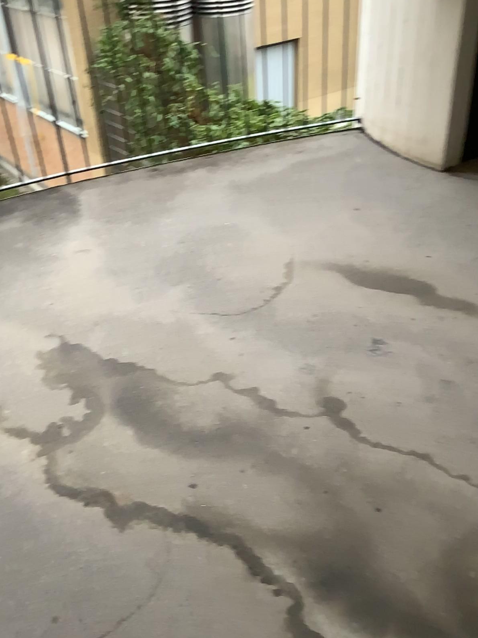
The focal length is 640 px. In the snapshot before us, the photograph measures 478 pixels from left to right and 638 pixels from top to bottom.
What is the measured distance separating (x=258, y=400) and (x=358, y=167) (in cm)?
204

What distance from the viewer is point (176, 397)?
2058 mm

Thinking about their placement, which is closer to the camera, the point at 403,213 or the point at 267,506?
the point at 267,506

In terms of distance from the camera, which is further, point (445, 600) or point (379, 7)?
point (379, 7)

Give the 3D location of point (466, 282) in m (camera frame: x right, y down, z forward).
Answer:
(0.91, -0.15, 2.58)

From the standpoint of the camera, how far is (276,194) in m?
3.37

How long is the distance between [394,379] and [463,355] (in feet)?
0.94

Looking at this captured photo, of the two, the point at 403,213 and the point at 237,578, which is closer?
the point at 237,578

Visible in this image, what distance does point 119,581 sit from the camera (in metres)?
1.51

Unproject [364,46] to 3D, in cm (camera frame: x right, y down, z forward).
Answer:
(78, -171, 402)

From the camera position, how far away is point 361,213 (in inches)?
124

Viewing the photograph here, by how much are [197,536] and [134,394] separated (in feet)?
1.98

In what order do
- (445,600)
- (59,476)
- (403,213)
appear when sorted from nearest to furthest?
(445,600) < (59,476) < (403,213)

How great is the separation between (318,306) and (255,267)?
1.33 ft

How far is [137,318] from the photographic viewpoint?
245 cm

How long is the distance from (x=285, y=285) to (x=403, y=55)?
68.6 inches

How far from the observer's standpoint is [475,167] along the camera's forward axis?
11.6 ft

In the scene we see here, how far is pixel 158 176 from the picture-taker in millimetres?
3700

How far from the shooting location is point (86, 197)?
3469 millimetres

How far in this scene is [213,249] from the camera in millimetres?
2896

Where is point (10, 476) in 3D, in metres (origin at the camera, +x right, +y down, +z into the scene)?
(-0.64, 0.44, 1.79)

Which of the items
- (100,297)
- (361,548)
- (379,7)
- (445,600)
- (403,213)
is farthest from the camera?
(379,7)

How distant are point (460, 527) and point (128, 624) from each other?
2.71 feet
